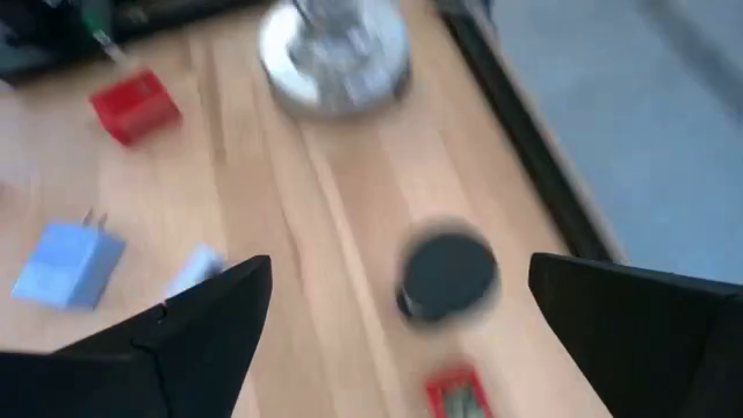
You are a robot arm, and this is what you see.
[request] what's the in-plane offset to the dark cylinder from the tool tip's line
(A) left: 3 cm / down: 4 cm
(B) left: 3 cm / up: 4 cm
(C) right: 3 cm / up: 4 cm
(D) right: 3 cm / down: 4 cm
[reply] (D)
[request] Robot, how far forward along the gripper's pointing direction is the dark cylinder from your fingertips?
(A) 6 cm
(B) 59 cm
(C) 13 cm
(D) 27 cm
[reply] (A)
